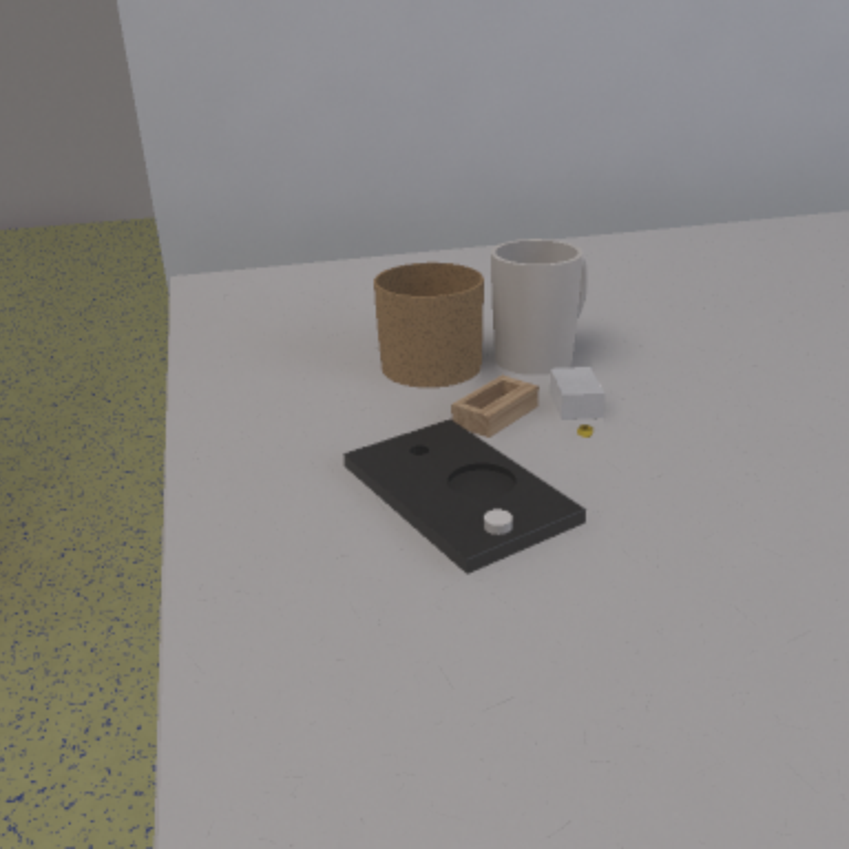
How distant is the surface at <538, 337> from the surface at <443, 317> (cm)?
7.9 centimetres
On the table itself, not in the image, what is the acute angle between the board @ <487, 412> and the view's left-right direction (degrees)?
50 deg
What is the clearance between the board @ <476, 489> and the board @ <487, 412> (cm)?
0.7 centimetres
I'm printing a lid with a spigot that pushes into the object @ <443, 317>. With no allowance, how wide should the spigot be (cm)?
8.1 centimetres
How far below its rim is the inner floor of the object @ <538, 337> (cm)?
8.6 centimetres
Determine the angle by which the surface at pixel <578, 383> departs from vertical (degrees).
89 deg
